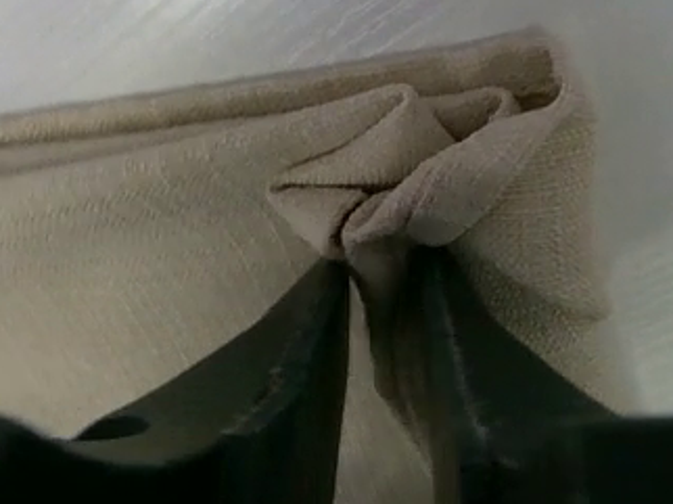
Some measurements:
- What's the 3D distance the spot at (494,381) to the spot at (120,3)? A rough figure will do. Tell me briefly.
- 9 cm
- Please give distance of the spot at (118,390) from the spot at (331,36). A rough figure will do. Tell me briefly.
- Looks like 10 cm.
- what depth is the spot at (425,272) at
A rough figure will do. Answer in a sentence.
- That's 13 cm.
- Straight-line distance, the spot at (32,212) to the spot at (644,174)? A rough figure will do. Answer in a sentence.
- That's roughly 11 cm.
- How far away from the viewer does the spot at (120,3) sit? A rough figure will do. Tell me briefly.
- Looks like 14 cm.
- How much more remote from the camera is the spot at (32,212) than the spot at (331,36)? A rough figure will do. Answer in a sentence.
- My estimate is 3 cm.
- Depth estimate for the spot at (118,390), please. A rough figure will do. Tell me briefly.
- Approximately 20 cm.
